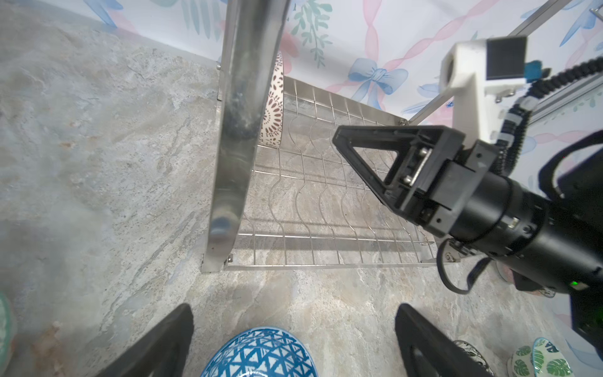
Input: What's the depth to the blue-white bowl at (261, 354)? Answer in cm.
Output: It's 23.0 cm away.
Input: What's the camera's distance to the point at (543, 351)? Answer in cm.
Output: Roughly 37.0 cm from the viewpoint.
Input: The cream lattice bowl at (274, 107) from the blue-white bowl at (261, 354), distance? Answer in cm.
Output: It's about 25.7 cm.
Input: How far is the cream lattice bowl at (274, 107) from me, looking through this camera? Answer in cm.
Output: 24.3 cm.
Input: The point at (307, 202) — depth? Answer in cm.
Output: The camera is 34.9 cm from the point at (307, 202).
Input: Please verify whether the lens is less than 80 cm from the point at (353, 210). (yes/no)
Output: Yes
